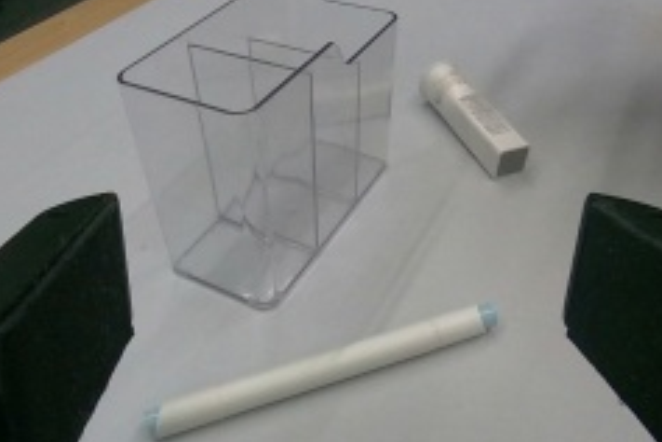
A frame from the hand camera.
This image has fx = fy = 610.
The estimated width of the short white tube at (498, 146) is 1 inch.
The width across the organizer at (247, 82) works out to 5 inches.
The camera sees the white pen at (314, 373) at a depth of 9 inches.
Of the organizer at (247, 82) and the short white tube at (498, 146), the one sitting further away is the short white tube.
